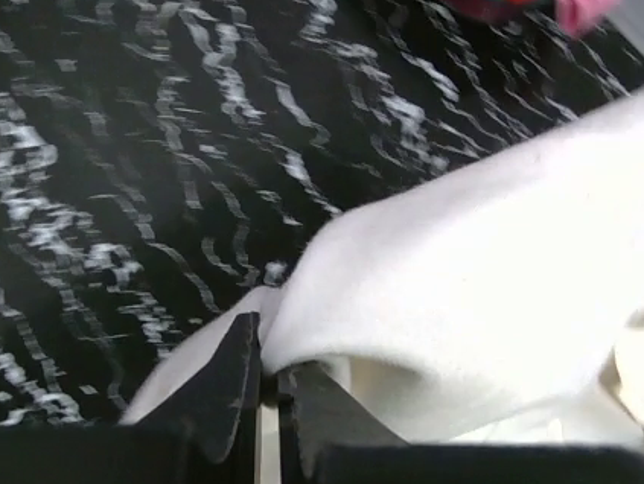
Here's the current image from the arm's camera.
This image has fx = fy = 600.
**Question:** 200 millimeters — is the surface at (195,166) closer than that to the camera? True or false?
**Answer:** False.

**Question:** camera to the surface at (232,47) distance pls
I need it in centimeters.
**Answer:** Approximately 58.6 centimeters.

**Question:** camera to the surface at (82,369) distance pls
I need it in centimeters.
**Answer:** Approximately 47.1 centimeters.

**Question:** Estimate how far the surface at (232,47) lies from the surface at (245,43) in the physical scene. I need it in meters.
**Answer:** Approximately 0.015 meters.

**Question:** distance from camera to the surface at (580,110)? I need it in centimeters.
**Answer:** Approximately 61.4 centimeters.

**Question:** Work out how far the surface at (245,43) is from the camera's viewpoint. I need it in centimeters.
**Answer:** Approximately 59.0 centimeters.

